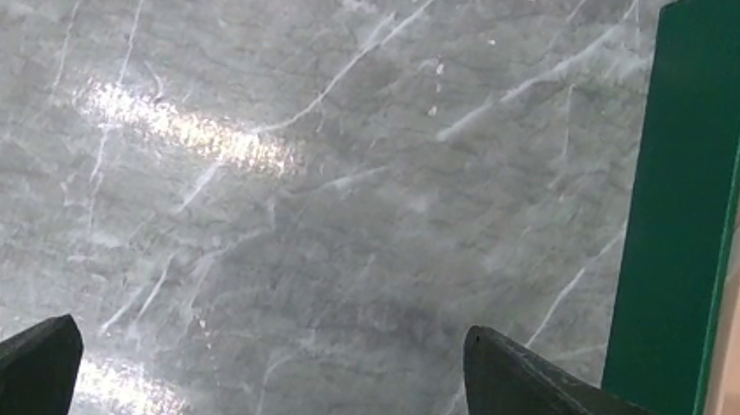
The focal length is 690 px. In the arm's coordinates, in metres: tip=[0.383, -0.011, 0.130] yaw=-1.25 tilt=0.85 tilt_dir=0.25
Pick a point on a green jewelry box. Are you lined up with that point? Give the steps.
Green jewelry box: at (721, 347)
Going straight down, the gripper lands at: (256, 292)
Gap right in the picture ≈ 0.146 m
Gap up in the picture ≈ -0.012 m
Picture right, in the arm's axes = (cos(yaw), sin(yaw)) = (cos(-1.25), sin(-1.25)) = (0.315, -0.949)
Picture up, in the arm's axes = (-sin(yaw), cos(yaw)) = (0.949, 0.315)
Move = gap right × picture right + gap up × picture up = 0.146 × (0.315, -0.949) + (-0.012) × (0.949, 0.315) = (0.035, -0.142) m
Goal = tip + move = (0.383, -0.011) + (0.035, -0.142) = (0.418, -0.153) m
Length of the move = √(0.035² + (-0.142)²) = 0.146 m
Lined up (within 0.02 m)? 0.146 ≥ 0.02, so no
